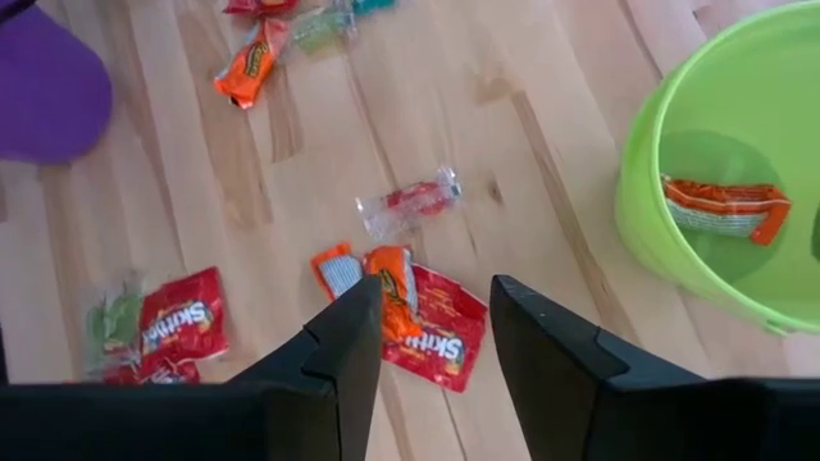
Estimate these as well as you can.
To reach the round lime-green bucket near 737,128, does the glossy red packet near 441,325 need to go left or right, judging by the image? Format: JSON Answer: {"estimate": "right"}
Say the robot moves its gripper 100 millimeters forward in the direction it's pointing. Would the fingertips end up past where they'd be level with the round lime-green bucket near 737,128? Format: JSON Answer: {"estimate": false}
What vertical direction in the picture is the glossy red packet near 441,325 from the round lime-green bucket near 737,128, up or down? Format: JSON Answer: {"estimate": "down"}
